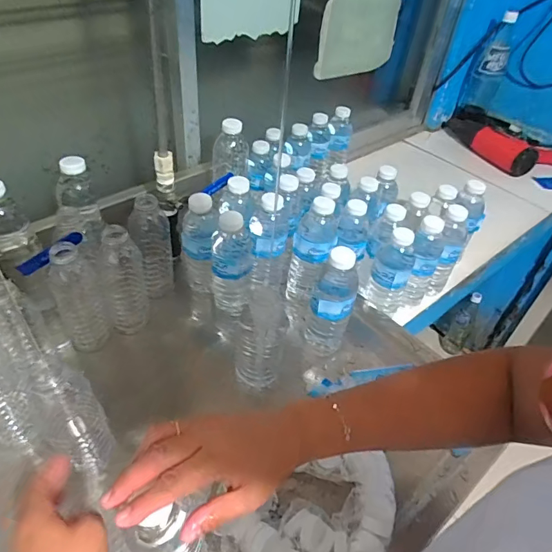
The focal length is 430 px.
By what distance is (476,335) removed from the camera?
1650 mm

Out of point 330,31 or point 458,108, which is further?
point 458,108

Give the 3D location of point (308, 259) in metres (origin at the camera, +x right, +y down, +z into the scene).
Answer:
(0.048, -0.024, 0.634)

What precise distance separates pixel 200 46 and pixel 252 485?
0.621 metres

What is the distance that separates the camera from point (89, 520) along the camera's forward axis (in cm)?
33.8

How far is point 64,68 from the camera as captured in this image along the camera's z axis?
0.773 m

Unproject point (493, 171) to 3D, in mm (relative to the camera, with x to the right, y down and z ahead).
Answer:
(553, -268, 1104)

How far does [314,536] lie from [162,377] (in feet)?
1.012

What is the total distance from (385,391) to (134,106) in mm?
723

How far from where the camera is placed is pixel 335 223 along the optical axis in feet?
2.148

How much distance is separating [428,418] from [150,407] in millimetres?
399

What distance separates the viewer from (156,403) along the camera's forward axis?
62.8cm

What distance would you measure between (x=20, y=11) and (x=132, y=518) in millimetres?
808

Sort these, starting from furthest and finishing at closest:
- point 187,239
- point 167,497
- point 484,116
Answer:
point 484,116 → point 187,239 → point 167,497

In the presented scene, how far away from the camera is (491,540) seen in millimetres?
263

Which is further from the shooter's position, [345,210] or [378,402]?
[345,210]

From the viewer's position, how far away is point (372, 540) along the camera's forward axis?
43.9 cm

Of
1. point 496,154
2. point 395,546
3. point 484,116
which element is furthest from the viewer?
point 484,116

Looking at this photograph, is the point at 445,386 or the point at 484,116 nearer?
the point at 445,386

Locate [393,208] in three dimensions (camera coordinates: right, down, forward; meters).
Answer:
(0.178, -0.103, 0.656)

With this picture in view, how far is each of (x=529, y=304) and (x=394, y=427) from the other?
1.306m

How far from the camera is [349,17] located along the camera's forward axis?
835 mm

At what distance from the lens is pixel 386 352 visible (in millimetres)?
634
